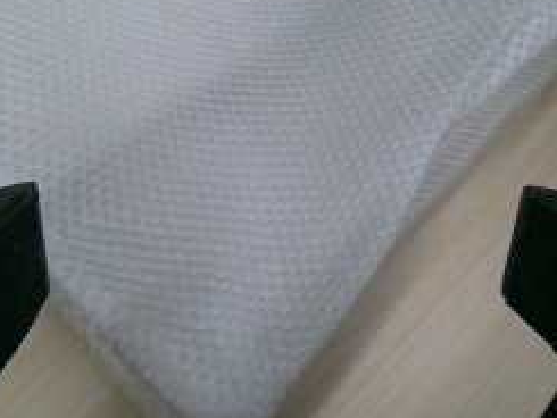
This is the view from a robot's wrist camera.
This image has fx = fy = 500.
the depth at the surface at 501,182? 7.9in.
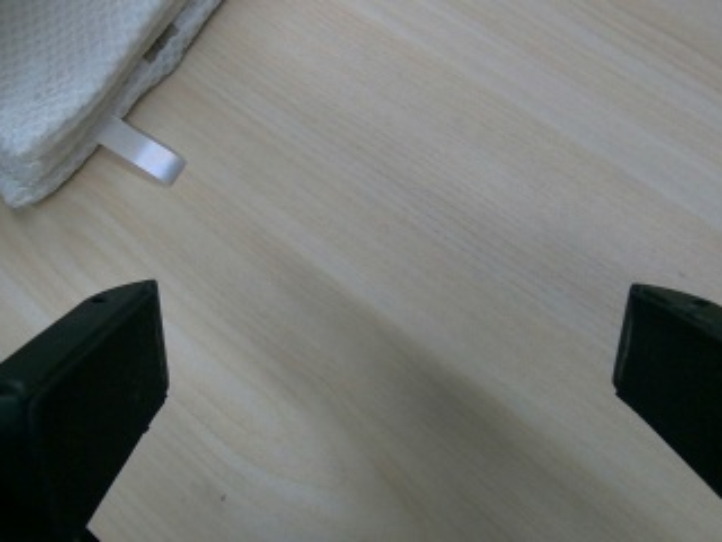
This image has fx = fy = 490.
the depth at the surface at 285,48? 6.7in.
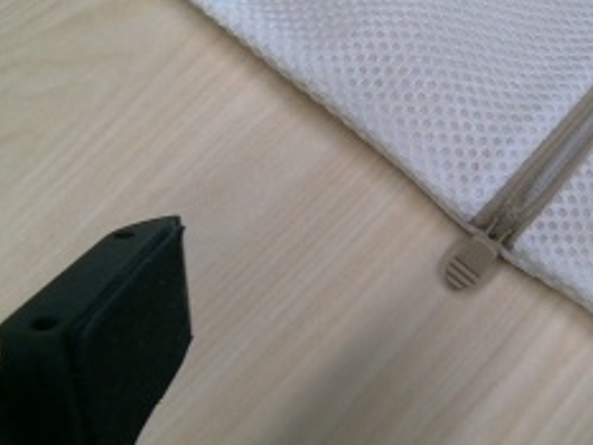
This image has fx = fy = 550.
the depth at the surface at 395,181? 7.0in.
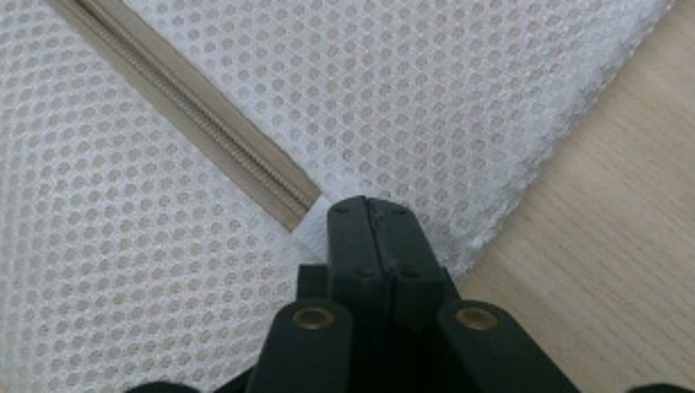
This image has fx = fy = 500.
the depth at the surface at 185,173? 4.7in.
